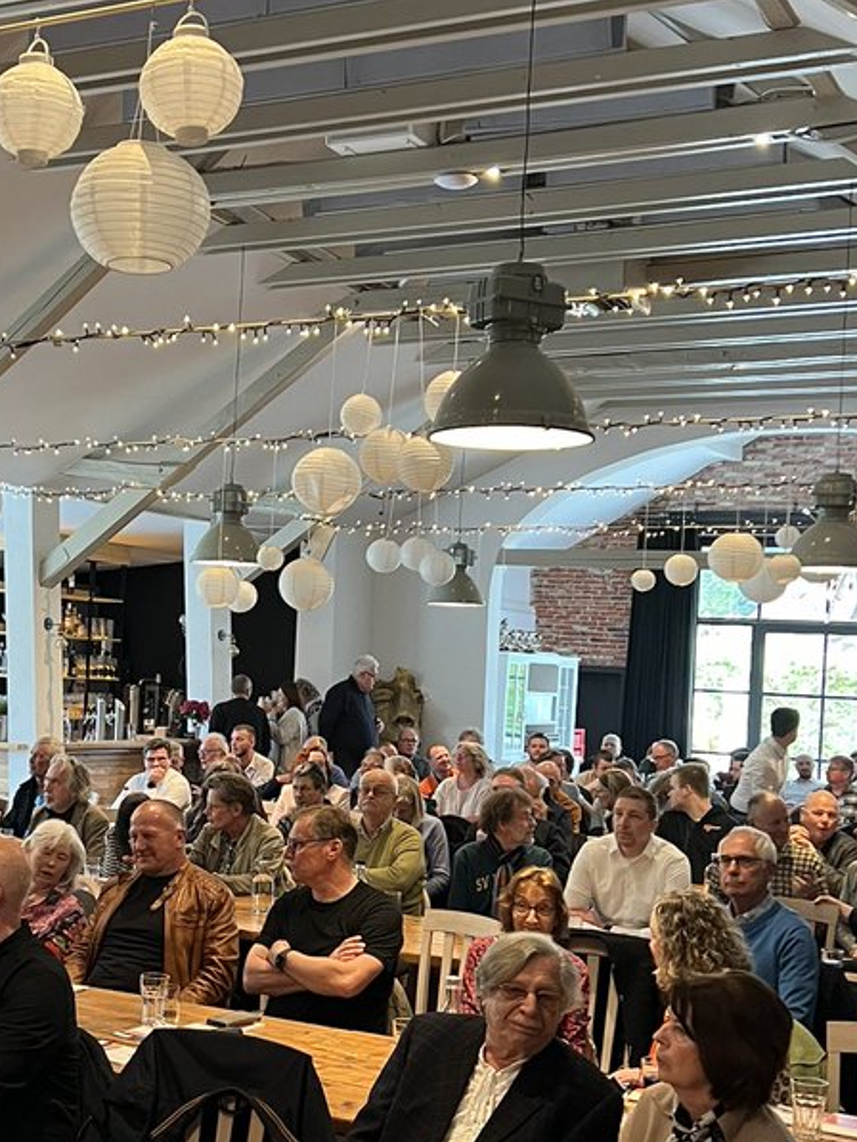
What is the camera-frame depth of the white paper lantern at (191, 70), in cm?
420.7
